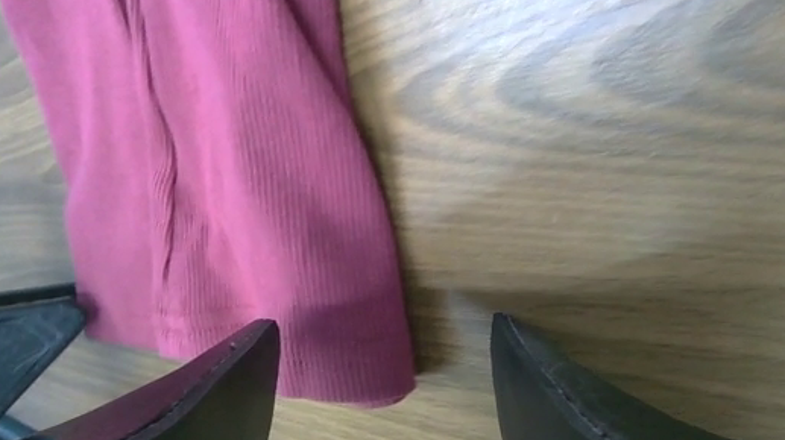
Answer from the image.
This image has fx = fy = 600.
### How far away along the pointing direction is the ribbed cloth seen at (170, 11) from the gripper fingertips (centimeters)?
7.9 cm.

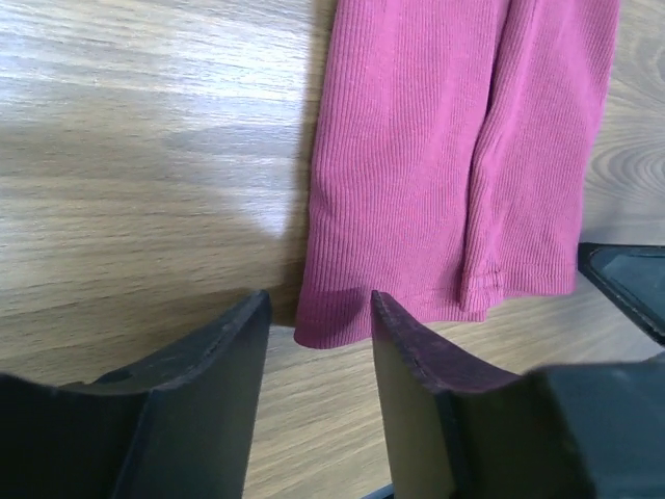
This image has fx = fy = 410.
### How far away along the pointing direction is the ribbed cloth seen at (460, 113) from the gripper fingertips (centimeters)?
6.9 cm.

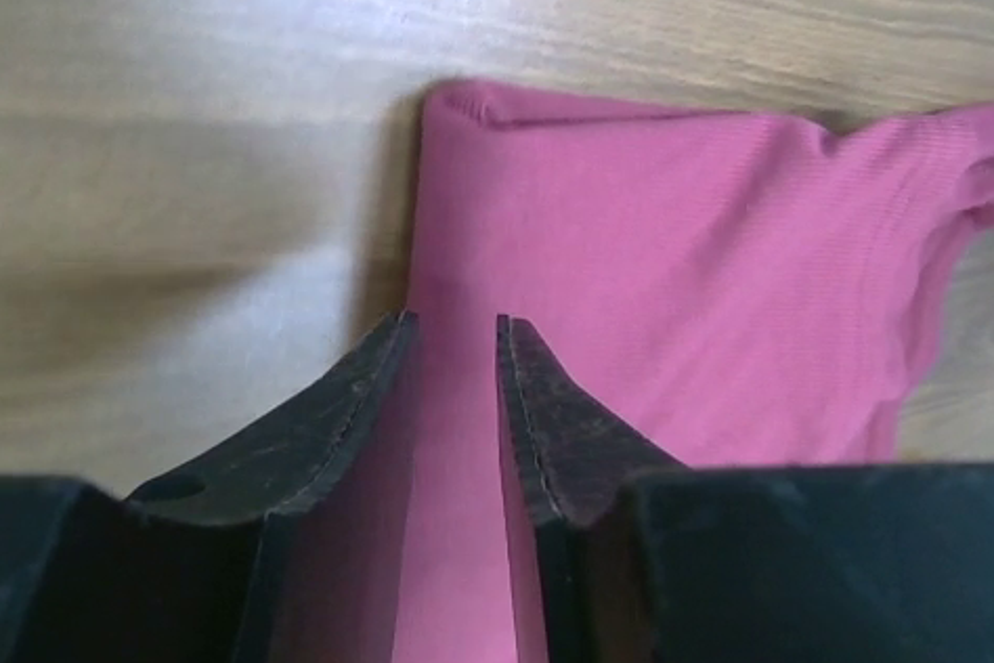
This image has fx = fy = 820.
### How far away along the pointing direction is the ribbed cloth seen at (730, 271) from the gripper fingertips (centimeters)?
5.4 cm.

